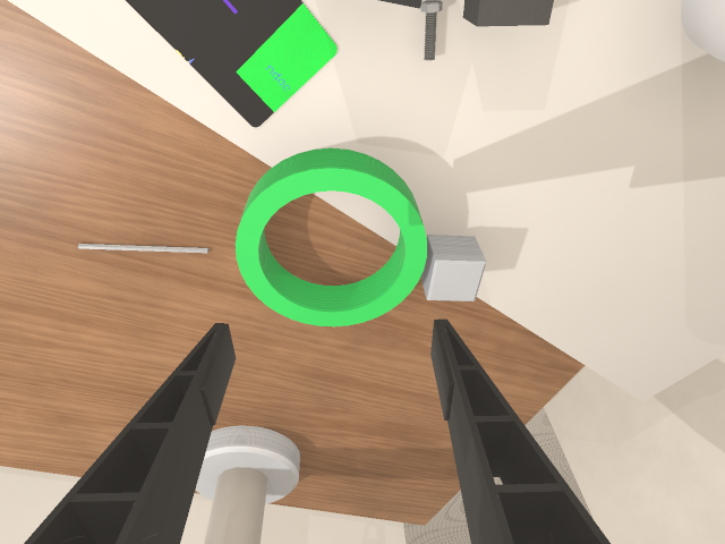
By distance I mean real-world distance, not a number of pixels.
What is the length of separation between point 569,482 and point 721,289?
2.08 meters

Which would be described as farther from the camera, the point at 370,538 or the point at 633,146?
the point at 370,538

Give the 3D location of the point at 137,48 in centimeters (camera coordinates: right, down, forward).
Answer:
(-9.6, -9.6, 19.3)

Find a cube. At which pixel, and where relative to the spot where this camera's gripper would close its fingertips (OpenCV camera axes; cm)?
(452, 268), offset (5.9, -2.7, 7.0)

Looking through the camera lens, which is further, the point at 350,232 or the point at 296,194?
the point at 350,232

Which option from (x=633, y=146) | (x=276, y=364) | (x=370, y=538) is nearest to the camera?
(x=633, y=146)

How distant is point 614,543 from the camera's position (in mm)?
550

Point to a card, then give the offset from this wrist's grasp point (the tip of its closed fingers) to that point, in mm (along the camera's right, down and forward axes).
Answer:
[245, 47], offset (-39, -122, 27)

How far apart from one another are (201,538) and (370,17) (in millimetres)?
483

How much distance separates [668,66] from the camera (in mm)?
208

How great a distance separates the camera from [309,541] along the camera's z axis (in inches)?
19.13

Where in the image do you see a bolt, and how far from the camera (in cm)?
[431,26], 18.8 cm

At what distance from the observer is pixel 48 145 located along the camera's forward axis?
0.709 feet

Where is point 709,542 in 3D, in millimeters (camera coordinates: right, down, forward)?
(352, 274, 456)

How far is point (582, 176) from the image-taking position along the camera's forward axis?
0.24 metres

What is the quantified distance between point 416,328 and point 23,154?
0.24 m

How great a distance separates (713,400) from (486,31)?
504 millimetres

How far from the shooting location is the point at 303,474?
0.40 m

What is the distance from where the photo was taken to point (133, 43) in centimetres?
19.1

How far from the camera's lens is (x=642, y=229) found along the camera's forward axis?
0.860 ft
